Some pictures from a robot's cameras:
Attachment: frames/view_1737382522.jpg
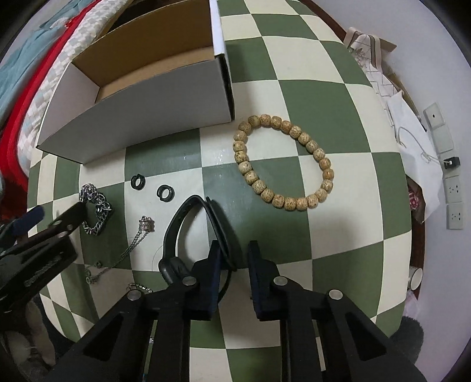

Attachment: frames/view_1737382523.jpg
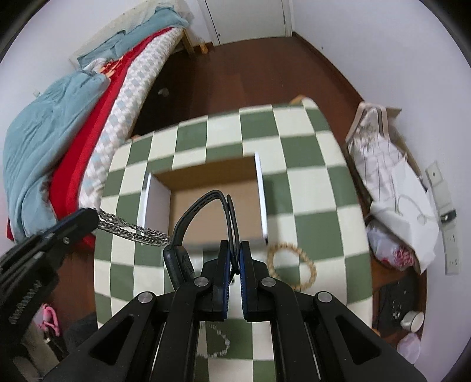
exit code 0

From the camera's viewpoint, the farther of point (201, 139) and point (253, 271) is point (201, 139).
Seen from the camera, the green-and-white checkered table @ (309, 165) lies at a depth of 0.304 metres.
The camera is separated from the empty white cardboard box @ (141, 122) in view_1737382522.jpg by 0.115 metres.
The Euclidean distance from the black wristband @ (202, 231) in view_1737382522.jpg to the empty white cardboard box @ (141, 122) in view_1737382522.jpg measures 0.096 metres.
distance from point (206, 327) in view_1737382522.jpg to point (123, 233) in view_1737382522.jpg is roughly 0.109 metres
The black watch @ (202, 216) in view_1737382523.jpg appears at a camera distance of 0.308 metres.
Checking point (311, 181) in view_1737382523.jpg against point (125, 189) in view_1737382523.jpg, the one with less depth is point (311, 181) in view_1737382523.jpg.
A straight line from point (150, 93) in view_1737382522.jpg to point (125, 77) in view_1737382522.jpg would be 0.145 metres long.
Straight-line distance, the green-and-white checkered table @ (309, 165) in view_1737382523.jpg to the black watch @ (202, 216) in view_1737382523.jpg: 0.211 metres.
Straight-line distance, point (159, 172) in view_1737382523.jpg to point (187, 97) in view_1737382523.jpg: 1.185 metres.
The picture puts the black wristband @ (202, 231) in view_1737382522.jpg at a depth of 0.133 metres.
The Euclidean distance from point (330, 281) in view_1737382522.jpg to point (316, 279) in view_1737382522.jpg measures 0.014 metres.
